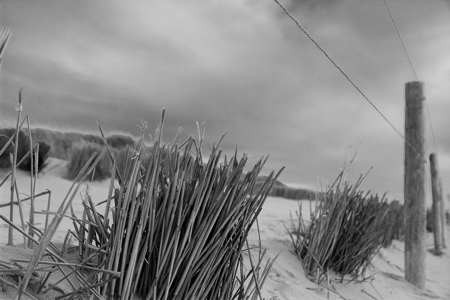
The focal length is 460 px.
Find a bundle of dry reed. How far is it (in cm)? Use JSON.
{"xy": [342, 230], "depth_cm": 181.1}
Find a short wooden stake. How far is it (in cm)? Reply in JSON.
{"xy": [414, 184], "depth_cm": 222.4}
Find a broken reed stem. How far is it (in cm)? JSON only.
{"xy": [14, 166], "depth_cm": 93.7}
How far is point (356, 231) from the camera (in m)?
1.822
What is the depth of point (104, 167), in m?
2.654
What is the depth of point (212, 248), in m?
0.978
